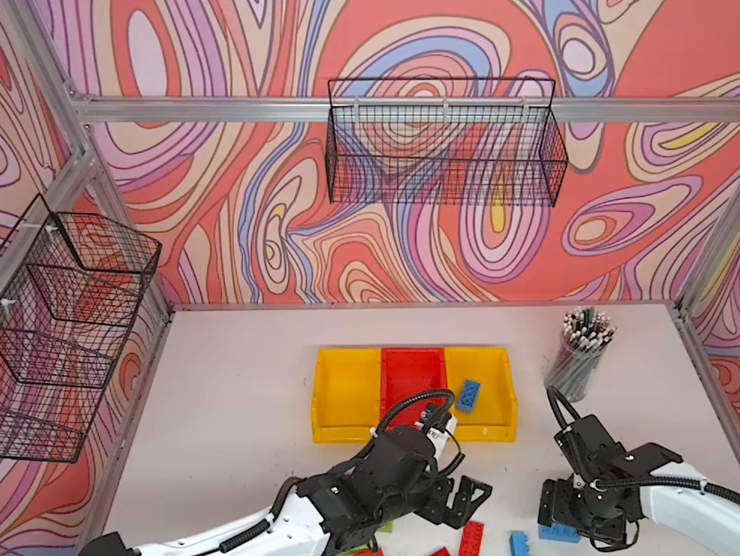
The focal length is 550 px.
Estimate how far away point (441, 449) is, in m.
0.723
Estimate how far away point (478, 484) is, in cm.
77.1
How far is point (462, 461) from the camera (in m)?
0.679
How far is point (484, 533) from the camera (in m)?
0.898
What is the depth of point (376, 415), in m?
0.971
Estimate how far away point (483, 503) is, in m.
0.765
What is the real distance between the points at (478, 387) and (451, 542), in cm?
31.3
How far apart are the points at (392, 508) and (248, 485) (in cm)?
17.2
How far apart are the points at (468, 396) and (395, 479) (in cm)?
46.0
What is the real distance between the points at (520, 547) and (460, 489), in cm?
21.7
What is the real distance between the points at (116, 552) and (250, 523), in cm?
11.5
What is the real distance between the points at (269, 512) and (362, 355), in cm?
53.6
